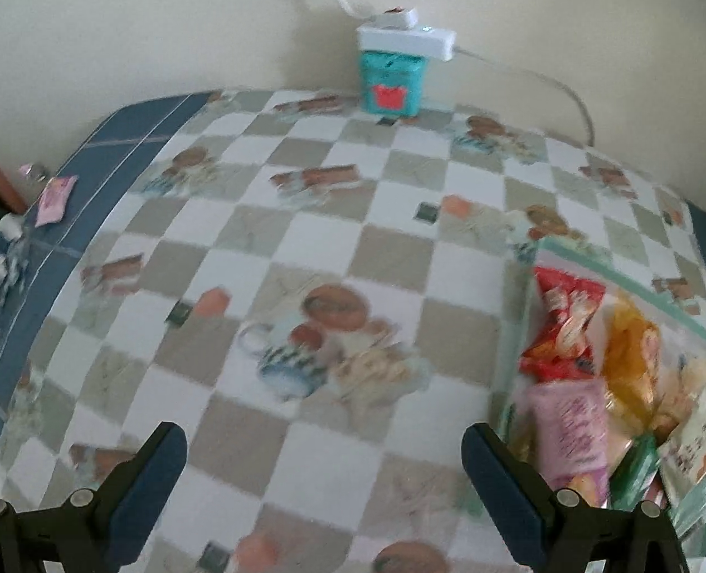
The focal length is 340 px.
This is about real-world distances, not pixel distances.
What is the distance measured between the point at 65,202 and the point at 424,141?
50.0 centimetres

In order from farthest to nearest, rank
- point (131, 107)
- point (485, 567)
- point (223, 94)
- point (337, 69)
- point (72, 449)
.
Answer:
1. point (131, 107)
2. point (223, 94)
3. point (337, 69)
4. point (72, 449)
5. point (485, 567)

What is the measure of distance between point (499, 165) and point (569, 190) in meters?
0.093

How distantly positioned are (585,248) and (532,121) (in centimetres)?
23.3

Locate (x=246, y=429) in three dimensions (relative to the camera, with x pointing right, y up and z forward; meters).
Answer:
(-0.073, -0.098, 0.214)

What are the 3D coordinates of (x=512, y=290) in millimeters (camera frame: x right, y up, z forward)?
(135, 0, 269)

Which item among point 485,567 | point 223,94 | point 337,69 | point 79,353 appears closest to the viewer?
point 485,567

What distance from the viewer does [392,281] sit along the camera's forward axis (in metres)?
0.276

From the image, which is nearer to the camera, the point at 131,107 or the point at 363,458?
the point at 363,458

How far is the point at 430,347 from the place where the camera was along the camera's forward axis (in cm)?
24.5

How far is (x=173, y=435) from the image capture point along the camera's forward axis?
0.280 ft

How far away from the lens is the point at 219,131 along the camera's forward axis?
41.3 centimetres

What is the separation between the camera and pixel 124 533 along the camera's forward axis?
49 mm

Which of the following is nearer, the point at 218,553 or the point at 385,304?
the point at 218,553

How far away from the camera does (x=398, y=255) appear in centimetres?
28.9

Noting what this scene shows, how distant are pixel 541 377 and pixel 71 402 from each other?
39.5cm

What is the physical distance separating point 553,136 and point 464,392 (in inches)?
15.76

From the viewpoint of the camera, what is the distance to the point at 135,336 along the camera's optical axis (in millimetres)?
254

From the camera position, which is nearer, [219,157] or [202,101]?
[219,157]

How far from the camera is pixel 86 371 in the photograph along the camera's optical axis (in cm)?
23.5

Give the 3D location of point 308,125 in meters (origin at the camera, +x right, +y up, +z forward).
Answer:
(-0.053, 0.209, 0.405)

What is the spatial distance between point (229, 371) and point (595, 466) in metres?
0.256

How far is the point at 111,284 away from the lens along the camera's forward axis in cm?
28.5
